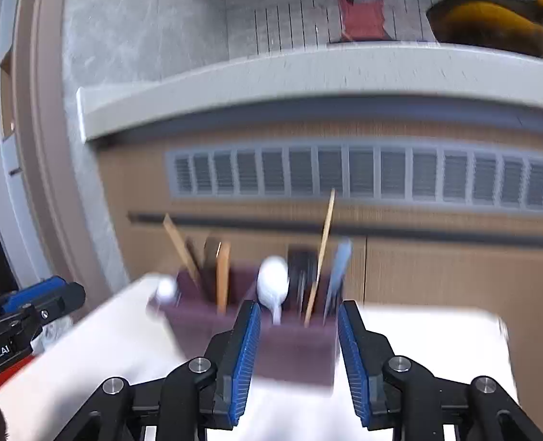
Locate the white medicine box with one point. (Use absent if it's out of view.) absent
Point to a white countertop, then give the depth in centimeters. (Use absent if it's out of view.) (348, 74), 27.5 cm
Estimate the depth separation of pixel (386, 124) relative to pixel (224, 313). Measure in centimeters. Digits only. 5.2
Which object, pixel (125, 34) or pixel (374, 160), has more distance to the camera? pixel (125, 34)
